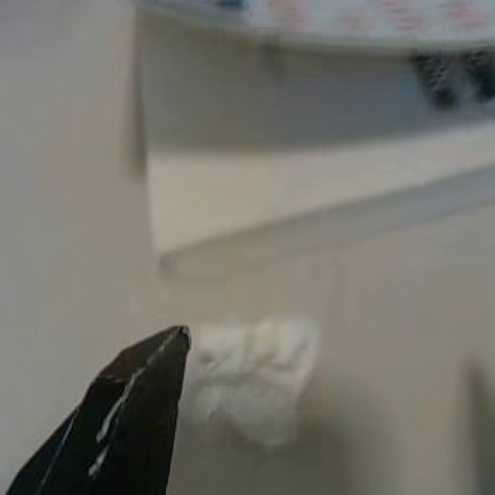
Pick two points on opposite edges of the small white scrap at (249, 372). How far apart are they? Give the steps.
Real span ≈ 2.5 cm
Edge pixels: (240, 433), (257, 324)
Span in the image = √((257 - 240)² + (433 - 324)²) = 110 px
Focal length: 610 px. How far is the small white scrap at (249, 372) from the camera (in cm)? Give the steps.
Depth = focal length · real span / span in the image = 610 · 2.5 / 110 = 13.9 cm
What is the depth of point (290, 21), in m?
0.147
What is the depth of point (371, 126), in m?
0.161
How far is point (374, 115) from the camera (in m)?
0.162
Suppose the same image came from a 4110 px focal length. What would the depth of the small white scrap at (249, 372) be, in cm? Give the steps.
Depth = focal length · real span / span in the image = 4110 · 2.5 / 110 = 93.4 cm
